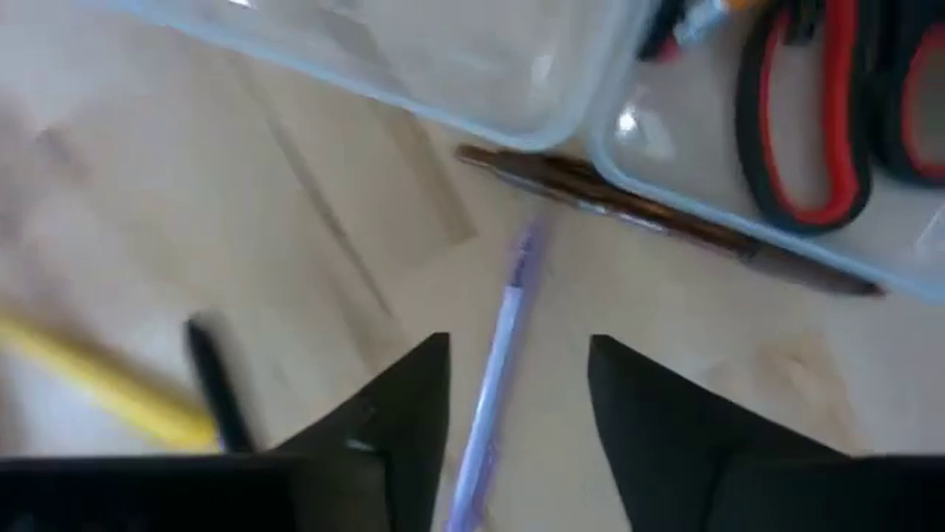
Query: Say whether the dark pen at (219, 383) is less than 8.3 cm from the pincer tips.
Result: nope
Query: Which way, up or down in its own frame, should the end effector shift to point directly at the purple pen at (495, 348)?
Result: down
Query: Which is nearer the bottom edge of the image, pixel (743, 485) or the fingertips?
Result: pixel (743, 485)
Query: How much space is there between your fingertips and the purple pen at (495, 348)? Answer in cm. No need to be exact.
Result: 7 cm
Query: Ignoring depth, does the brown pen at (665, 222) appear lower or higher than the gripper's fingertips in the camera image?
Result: higher
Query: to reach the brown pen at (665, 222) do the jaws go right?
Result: yep
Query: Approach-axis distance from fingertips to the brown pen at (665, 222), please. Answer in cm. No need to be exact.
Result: 6 cm
